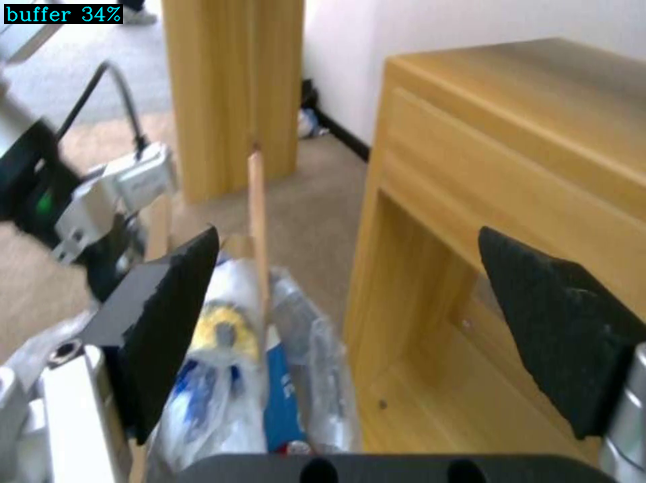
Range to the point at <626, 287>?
About 208 mm.
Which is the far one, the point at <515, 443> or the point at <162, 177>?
The point at <515, 443>.
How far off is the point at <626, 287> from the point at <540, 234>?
About 54 mm.
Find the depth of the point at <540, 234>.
About 241 mm.
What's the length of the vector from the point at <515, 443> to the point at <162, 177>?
About 656 mm.
